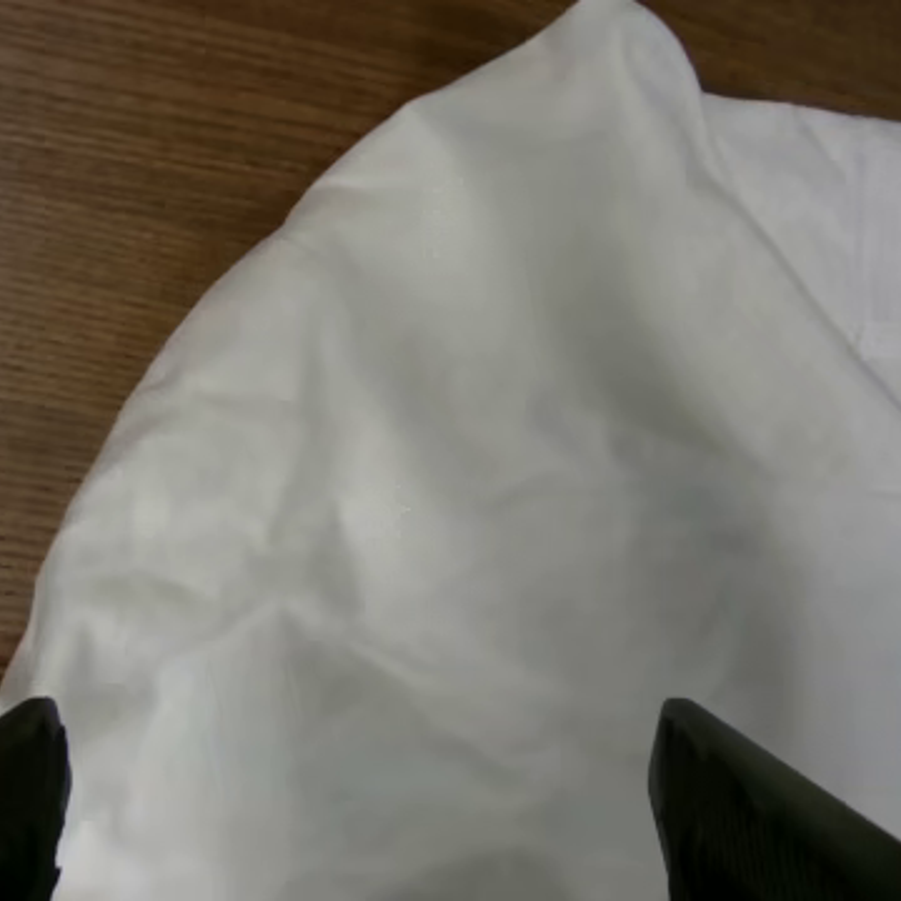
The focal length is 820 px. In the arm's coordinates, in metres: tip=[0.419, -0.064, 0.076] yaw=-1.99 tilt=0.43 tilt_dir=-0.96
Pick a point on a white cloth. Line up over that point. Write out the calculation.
White cloth: pixel (524, 486)
Where the gripper would land: (268, 568)
Error right in the image ≈ 0.061 m
Error up in the image ≈ 0.017 m
Image right, in the arm's axes = (cos(yaw), sin(yaw)) = (cos(-1.99), sin(-1.99)) = (-0.407, -0.913)
Image up, in the arm's axes = (-sin(yaw), cos(yaw)) = (0.913, -0.407)
Move = error right * image right + error up * image up = 0.061 * (-0.407, -0.913) + 0.017 * (0.913, -0.407) = (-0.009, -0.063) m
Target = tip + move = (0.419, -0.064) + (-0.009, -0.063) = (0.410, -0.127) m
Distance to move = sqrt((-0.009)^2 + (-0.063)^2) = 0.064 m
Lined up before moving (within 0.02 m)? 0.064 >= 0.02, so no
